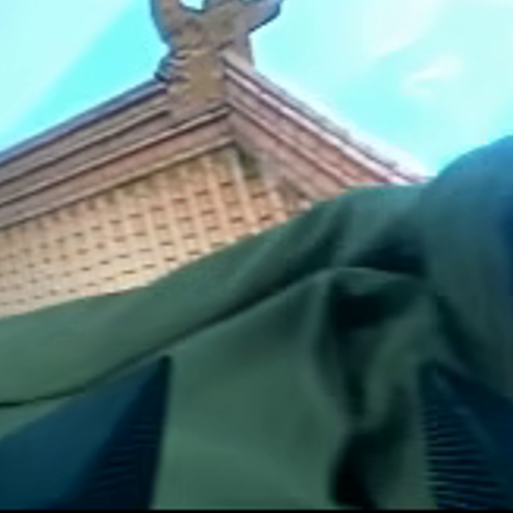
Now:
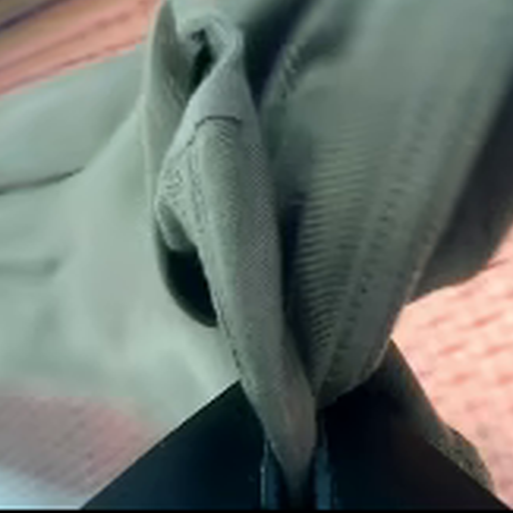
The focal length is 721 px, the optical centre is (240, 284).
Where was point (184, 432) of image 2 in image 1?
on the gripper
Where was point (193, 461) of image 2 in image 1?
on the gripper
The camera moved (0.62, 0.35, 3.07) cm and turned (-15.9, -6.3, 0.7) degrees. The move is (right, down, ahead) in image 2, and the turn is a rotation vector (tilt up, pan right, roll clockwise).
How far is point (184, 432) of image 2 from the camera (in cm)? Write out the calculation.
Match in image 1: it moves with the camera, so can't triangulate
Estimated depth ≈ 11.8 cm
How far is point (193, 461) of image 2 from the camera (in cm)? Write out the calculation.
Match in image 1: it moves with the camera, so can't triangulate
Estimated depth ≈ 11.2 cm
